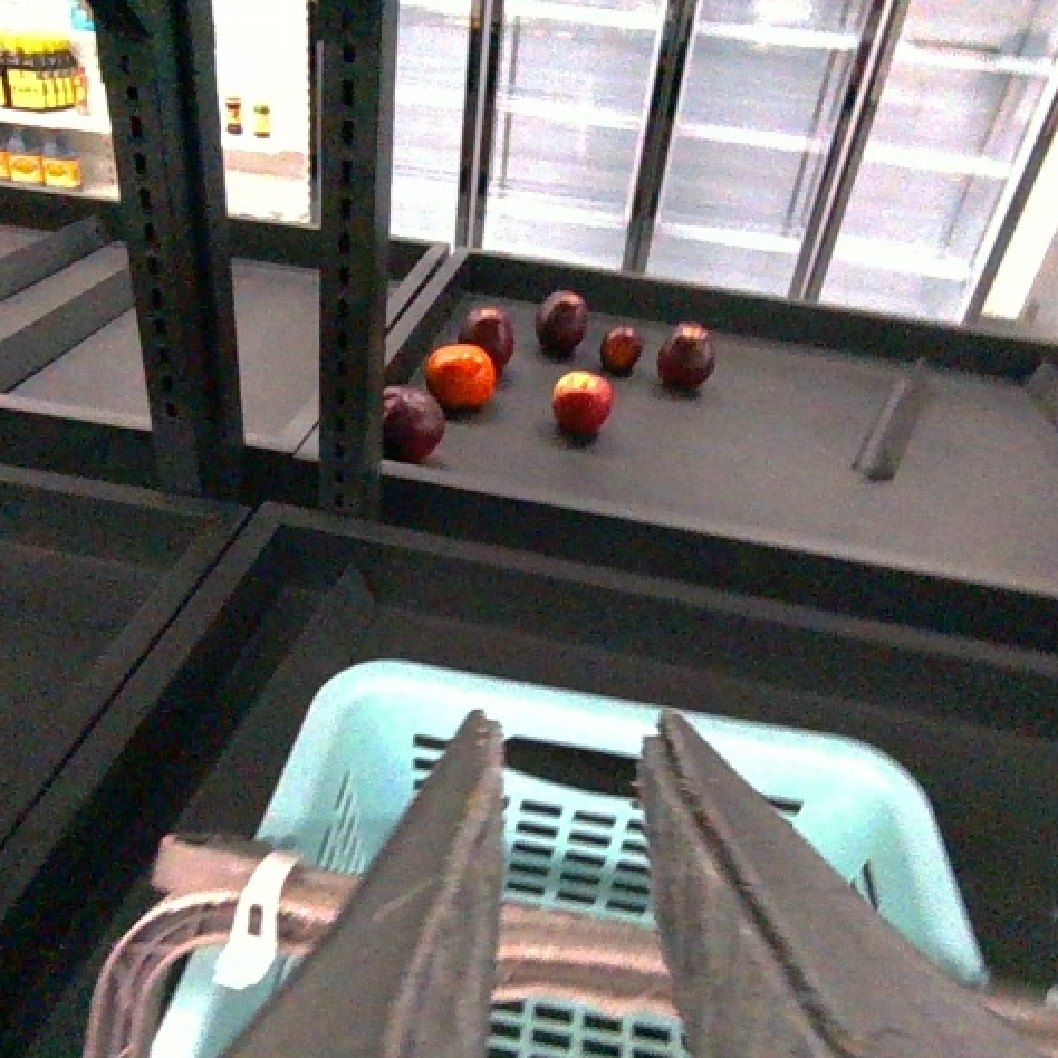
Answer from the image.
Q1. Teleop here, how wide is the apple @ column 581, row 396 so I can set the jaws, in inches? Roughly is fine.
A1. About 3 in.

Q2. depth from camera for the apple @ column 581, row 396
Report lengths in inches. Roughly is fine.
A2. About 42 in.

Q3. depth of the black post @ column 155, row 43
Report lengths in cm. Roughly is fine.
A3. About 60 cm.

